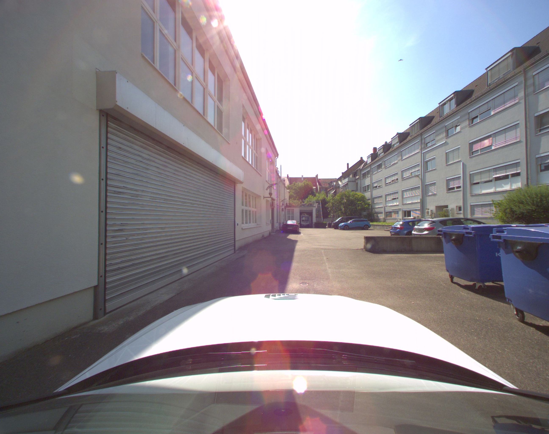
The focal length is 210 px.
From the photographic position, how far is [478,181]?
64.8ft

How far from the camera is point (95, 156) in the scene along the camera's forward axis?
10.3 feet

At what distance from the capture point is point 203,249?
649cm

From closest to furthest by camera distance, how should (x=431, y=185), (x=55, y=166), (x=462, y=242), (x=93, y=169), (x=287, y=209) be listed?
(x=55, y=166), (x=93, y=169), (x=462, y=242), (x=431, y=185), (x=287, y=209)

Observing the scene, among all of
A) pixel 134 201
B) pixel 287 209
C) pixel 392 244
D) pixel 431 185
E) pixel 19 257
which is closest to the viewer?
pixel 19 257

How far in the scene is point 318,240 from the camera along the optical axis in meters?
13.6

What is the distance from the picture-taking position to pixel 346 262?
22.5 ft

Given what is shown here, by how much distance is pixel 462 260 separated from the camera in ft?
13.8

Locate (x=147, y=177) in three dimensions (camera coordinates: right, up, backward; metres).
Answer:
(-2.65, 0.77, -4.17)

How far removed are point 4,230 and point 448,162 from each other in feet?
102

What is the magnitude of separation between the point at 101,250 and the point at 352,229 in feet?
90.5

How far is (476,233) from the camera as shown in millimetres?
3889

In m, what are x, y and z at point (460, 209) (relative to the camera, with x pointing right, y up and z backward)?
(19.58, 0.69, -22.01)

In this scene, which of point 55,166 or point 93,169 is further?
point 93,169

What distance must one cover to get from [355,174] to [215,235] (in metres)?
52.1

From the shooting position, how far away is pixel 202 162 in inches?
243

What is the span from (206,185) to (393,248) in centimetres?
811

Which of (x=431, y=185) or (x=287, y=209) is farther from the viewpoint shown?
(x=287, y=209)

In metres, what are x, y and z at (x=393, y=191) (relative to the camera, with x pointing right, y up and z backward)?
(19.42, 4.03, -34.70)

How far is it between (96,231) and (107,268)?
2.12ft

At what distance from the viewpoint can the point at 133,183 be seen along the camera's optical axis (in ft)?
12.5

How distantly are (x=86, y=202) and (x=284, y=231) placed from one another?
21.2 meters

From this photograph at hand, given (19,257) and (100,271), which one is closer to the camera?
(19,257)
